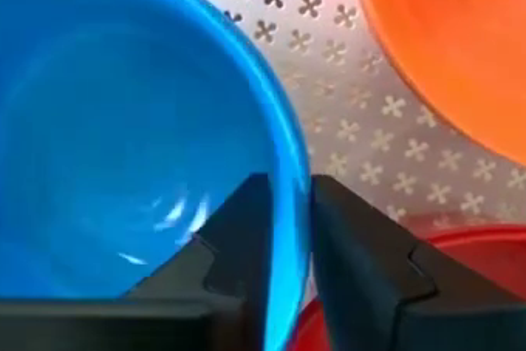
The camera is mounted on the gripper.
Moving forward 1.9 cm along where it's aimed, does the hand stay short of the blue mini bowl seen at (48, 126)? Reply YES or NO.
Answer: YES
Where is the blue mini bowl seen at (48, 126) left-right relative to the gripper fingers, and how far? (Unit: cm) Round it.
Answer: Left: 7 cm
